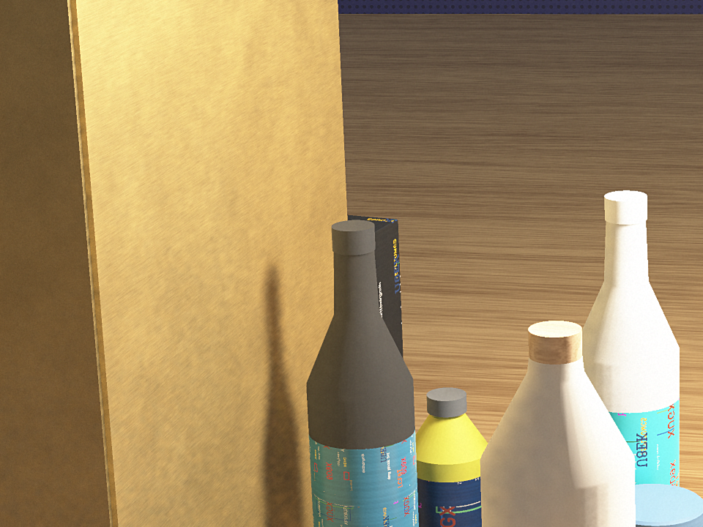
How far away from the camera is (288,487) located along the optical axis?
1514 millimetres

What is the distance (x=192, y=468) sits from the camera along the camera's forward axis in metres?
1.330

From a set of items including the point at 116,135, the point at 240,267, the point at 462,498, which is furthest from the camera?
the point at 462,498

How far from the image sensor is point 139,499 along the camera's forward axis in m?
1.248

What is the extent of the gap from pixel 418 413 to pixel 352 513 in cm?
48.6

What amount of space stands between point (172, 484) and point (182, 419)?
0.042 m

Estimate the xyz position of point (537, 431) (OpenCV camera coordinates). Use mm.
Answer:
(103, 93, 1145)

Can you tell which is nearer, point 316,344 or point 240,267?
point 240,267

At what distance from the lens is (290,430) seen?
1.513m

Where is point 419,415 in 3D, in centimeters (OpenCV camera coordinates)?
(6.3, 14.2, 192.1)

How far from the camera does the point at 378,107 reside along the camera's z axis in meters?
3.266

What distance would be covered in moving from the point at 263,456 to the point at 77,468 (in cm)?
26.8

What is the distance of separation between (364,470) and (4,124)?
1.337ft

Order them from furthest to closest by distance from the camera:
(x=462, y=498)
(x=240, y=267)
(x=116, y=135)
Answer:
1. (x=462, y=498)
2. (x=240, y=267)
3. (x=116, y=135)

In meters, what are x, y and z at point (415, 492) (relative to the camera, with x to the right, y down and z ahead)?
(0.046, 0.164, 1.470)

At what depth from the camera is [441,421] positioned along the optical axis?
1541 millimetres

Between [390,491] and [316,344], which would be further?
[316,344]

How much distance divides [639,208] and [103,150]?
0.450m

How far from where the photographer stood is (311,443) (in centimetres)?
145.8

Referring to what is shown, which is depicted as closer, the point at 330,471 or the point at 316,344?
the point at 330,471

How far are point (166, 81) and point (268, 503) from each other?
358mm

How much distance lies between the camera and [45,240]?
3.858 feet

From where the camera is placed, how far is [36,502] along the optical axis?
1.228m
